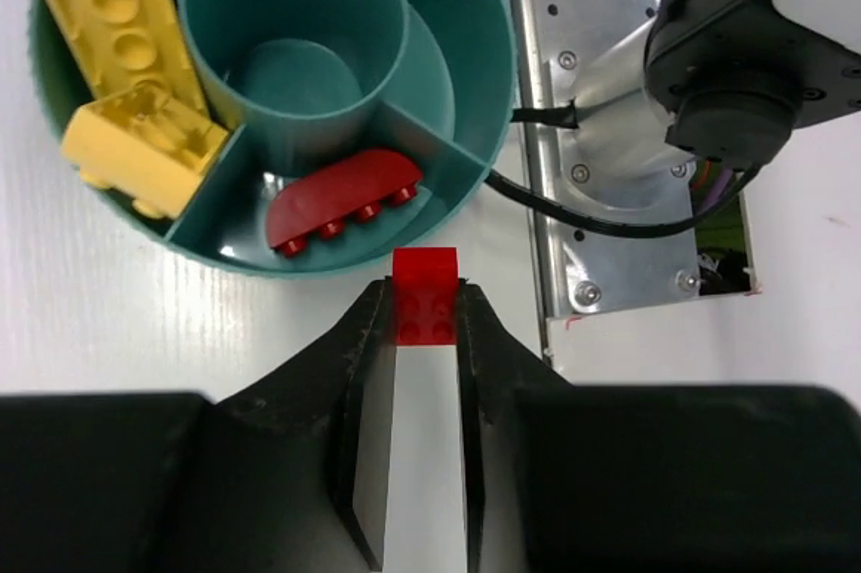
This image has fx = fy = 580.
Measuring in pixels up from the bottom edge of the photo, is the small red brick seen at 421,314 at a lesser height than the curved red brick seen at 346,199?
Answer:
yes
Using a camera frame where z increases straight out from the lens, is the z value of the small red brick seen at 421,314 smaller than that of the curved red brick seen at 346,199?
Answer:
yes
